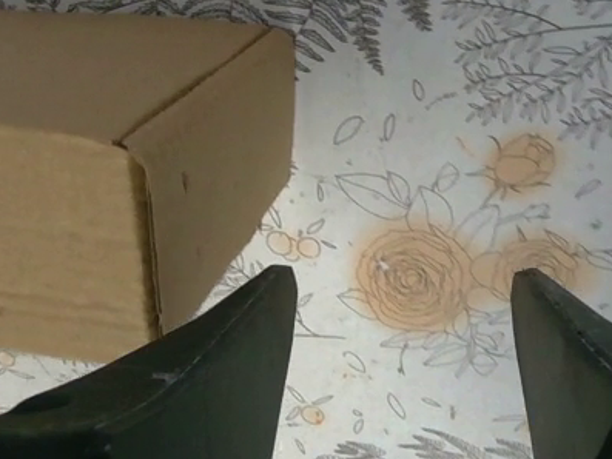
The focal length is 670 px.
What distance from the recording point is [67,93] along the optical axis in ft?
0.49

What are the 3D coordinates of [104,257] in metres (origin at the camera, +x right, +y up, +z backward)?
(-0.040, -0.006, -0.141)

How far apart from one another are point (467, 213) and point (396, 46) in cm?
5.8

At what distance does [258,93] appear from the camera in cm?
18.3

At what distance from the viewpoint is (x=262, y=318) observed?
0.12 m

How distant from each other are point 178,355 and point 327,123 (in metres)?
0.13

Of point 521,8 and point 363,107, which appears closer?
point 521,8

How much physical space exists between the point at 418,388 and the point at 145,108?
0.16m

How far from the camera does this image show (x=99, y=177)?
132 millimetres

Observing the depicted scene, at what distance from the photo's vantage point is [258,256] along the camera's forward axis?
0.24 m

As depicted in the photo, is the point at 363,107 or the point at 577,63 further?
the point at 363,107

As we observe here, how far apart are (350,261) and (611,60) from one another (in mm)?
107

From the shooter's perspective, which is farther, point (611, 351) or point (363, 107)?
point (363, 107)

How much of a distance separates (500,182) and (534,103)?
0.03 meters

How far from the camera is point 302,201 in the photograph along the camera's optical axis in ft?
0.74

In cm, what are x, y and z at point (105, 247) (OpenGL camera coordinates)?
(-3.9, -0.3, -13.9)

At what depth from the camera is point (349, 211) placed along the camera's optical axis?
0.22 meters

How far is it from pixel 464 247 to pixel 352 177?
4.4 centimetres

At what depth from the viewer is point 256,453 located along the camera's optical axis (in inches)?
4.73

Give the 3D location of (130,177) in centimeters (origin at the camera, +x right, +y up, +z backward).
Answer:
(-3.2, 1.0, -13.0)

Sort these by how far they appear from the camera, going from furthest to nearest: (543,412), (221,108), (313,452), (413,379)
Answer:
1. (313,452)
2. (413,379)
3. (221,108)
4. (543,412)

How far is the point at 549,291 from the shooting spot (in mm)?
119

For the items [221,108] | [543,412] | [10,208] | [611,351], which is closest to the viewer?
[611,351]
